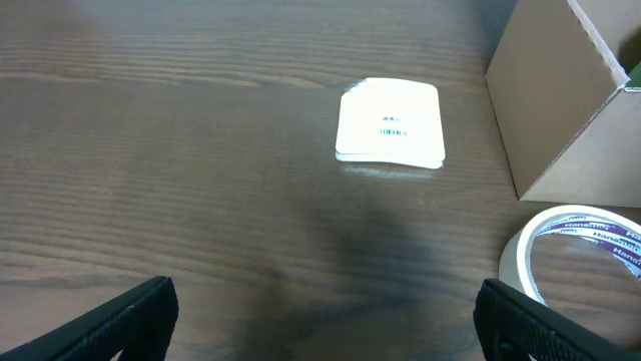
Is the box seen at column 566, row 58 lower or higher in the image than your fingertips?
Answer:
higher
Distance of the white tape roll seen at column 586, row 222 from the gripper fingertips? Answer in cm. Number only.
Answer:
18.5
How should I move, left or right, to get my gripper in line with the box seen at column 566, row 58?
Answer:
right
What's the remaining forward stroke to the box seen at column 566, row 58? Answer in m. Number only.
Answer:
0.118
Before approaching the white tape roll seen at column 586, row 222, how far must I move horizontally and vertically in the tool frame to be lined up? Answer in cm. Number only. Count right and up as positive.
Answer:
(15.8, -3.4)
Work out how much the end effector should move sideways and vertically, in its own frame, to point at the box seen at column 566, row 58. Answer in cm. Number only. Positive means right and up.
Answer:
(13.4, 5.5)
